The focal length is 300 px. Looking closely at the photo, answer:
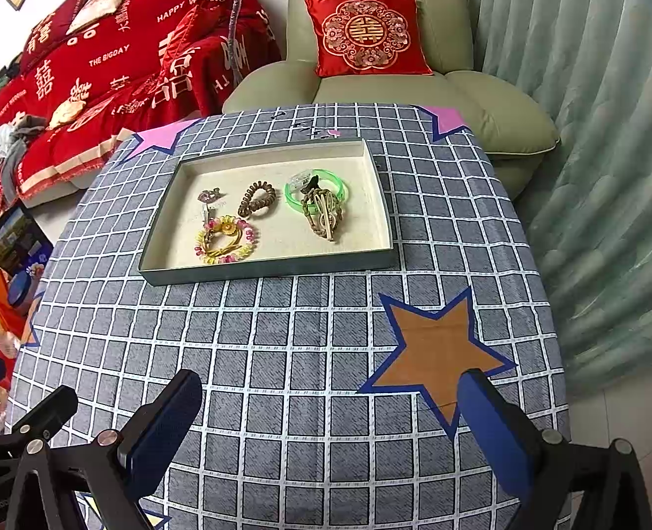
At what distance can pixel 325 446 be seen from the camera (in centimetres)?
23.2

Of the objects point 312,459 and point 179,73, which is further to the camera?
point 179,73

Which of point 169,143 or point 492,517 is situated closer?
point 492,517

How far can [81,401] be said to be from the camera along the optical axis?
0.252m

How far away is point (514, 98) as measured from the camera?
0.718 m

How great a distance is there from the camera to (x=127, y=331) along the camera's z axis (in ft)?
0.995

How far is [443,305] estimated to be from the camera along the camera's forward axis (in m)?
0.304

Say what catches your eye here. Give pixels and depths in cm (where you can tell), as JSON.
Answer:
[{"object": "small pink-and-silver key charm", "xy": [209, 198], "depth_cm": 40.1}, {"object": "shallow grey box", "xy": [268, 267], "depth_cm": 31.8}, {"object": "pink-and-yellow bead bracelet", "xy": [226, 240]}, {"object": "clear green bangle", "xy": [292, 201]}, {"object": "brown bead bracelet", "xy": [256, 198]}, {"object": "brown bead strand", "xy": [322, 218]}]

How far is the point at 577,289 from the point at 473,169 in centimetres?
54.8

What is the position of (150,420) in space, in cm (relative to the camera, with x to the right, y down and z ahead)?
(-5.4, 4.7, 7.3)

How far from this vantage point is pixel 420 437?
0.760 feet

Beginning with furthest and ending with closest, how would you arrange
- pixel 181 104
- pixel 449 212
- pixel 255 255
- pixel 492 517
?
pixel 181 104
pixel 449 212
pixel 255 255
pixel 492 517

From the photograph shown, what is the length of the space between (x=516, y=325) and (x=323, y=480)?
256 mm

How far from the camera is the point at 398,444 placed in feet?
0.755

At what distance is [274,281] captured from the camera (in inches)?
13.05

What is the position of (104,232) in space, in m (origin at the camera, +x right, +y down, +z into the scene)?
(-0.362, -0.059, 0.401)

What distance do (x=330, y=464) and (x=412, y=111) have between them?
0.597 meters

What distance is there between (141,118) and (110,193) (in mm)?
680
